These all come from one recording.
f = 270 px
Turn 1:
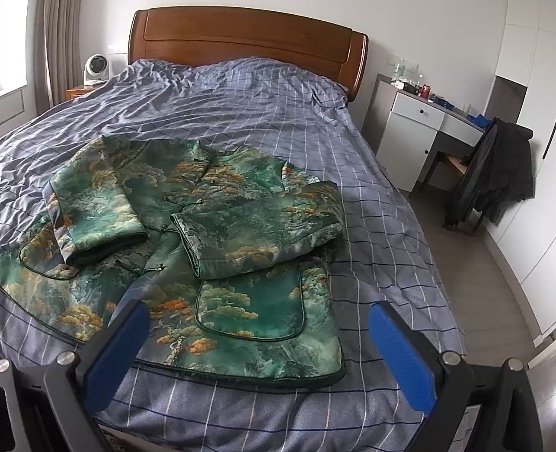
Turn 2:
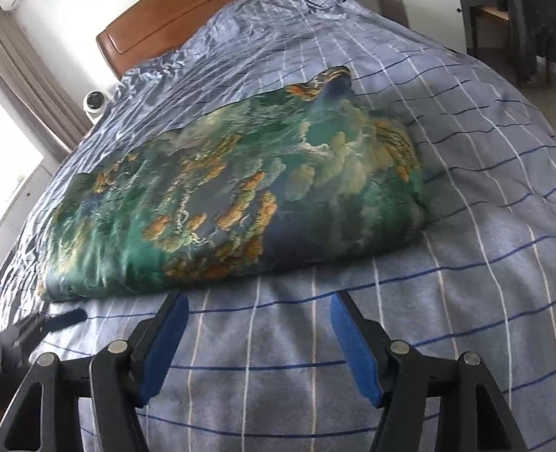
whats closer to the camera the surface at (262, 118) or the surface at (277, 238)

The surface at (277, 238)

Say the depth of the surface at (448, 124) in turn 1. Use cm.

153 cm

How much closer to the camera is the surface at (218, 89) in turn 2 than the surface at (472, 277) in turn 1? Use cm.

75 cm

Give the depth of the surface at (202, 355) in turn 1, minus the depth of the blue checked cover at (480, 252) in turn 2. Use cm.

10 cm

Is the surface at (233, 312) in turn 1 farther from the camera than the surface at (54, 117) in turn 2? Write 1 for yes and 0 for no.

0

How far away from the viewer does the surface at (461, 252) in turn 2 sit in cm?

17 cm

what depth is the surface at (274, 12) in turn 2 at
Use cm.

100 cm

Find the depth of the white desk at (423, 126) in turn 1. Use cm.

157 cm

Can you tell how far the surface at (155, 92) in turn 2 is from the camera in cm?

98 cm

